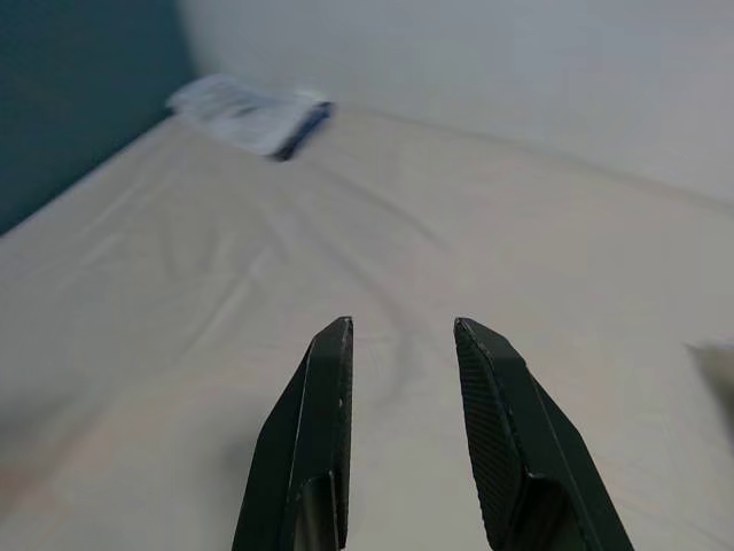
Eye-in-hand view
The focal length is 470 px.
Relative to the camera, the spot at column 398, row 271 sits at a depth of five hundred ninety-nine millimetres.
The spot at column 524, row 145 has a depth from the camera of eight hundred forty-one millimetres.
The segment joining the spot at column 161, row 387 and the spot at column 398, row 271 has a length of three hundred seven millimetres.
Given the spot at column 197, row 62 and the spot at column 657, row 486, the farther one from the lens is the spot at column 197, row 62.
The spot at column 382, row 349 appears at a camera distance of five hundred ten millimetres.
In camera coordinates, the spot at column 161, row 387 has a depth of five hundred millimetres.
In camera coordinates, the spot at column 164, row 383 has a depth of five hundred four millimetres.
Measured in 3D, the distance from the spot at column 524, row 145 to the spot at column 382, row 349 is five hundred twenty-nine millimetres.
